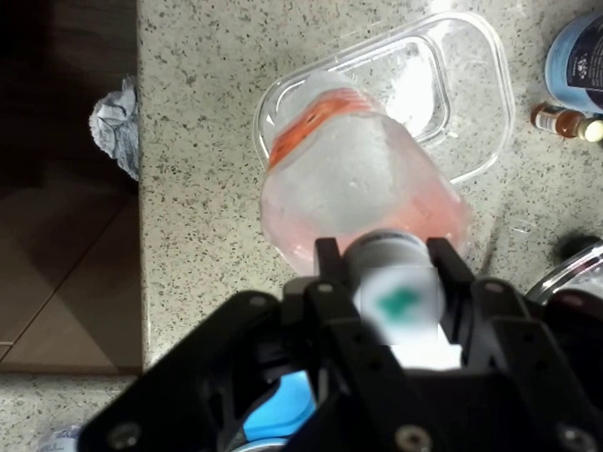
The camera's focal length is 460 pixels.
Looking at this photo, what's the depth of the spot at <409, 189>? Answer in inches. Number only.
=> 7.0
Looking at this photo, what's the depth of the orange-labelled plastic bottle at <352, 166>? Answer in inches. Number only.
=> 7.3
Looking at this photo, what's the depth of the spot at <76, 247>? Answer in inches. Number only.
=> 35.1
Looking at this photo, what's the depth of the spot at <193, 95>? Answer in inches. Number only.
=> 16.1
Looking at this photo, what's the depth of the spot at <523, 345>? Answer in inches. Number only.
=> 3.8
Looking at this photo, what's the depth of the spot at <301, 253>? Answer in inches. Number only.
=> 7.5
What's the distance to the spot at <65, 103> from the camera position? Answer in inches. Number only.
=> 47.1
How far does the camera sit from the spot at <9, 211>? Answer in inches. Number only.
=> 40.0
